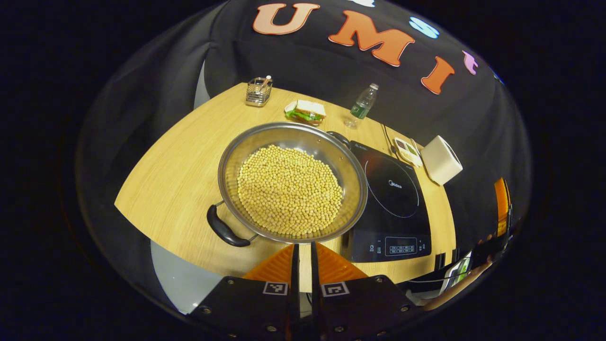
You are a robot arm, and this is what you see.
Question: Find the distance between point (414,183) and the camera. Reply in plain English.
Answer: Point (414,183) sits about 0.334 m away.

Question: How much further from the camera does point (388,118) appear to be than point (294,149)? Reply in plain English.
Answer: Roughly 0.277 m farther from the camera.

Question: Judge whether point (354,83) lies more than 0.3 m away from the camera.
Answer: Yes.

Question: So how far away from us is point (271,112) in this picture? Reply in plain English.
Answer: It's 0.458 m away.

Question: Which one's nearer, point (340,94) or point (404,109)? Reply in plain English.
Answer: Point (404,109) is in front.

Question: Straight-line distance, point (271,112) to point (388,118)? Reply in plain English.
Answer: Around 0.546 m.

